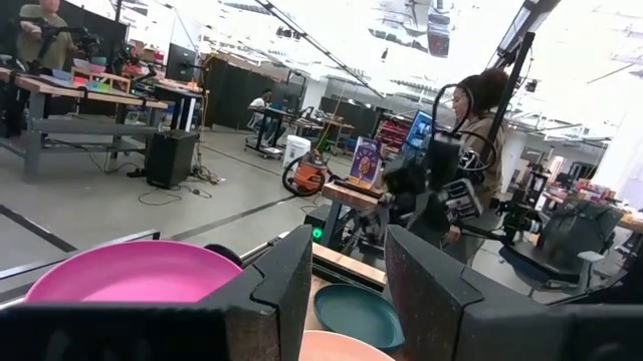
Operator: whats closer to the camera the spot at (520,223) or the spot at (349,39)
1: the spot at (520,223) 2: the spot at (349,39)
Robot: 1
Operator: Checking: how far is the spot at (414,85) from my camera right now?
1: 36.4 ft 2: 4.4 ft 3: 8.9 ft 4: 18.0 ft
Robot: 4
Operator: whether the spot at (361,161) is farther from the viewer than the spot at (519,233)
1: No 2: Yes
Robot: 2
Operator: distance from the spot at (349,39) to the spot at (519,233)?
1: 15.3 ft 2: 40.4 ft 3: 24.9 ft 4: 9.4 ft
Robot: 1
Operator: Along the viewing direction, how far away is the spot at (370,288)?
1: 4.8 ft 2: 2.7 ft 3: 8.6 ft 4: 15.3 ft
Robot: 2
